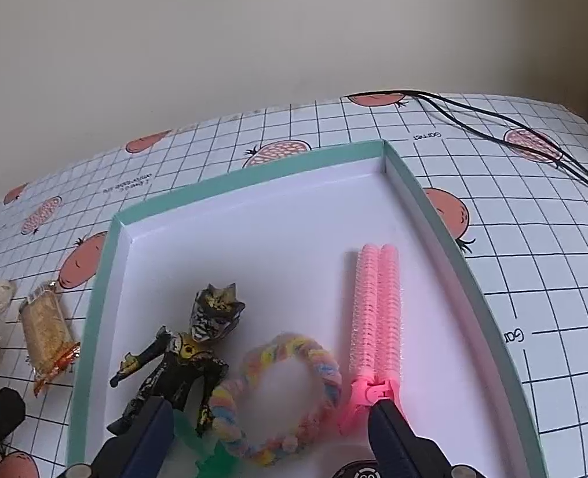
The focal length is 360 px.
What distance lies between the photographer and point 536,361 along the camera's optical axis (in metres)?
0.16

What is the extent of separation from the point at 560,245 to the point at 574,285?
3.6 centimetres

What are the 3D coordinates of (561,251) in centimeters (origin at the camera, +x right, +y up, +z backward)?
(19.4, 0.2, -20.7)

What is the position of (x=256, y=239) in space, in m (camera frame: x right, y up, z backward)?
(-0.027, 0.000, -0.260)

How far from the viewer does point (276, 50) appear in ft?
1.36

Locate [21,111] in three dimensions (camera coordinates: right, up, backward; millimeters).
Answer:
(-449, 247, -451)

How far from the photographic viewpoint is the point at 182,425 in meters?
0.17

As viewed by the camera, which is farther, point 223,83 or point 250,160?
point 223,83

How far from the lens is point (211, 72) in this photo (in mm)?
438

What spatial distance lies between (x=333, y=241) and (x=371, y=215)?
3.6 cm

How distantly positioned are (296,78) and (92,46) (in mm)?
291

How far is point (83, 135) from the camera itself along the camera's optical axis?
489 mm

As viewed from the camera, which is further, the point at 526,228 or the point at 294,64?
the point at 294,64

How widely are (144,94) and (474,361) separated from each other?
50.4 centimetres

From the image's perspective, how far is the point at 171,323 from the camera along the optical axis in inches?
8.76

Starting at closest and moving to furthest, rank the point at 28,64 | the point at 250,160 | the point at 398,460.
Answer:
the point at 398,460, the point at 250,160, the point at 28,64

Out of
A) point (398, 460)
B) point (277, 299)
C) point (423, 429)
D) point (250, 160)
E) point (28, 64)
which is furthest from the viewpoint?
point (28, 64)

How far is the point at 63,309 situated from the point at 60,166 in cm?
38.8

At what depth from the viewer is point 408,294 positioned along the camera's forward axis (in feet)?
0.67

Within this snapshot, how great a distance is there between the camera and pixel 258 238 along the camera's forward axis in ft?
0.85

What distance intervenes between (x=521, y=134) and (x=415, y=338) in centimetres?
27.1

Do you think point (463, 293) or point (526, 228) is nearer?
point (463, 293)

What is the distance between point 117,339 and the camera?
0.727 feet
